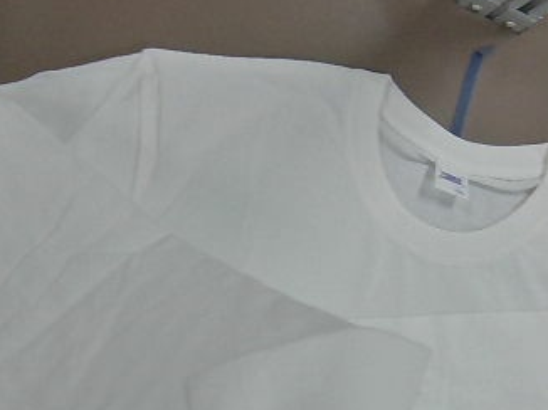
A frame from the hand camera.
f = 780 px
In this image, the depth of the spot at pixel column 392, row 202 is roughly 0.57 m.
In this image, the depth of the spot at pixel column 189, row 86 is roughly 0.54 m.
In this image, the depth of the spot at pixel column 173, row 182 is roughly 0.52 m.
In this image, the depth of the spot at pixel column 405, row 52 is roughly 0.60 m.
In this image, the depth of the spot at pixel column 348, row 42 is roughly 0.59 m.
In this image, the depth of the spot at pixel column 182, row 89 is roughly 0.53 m.
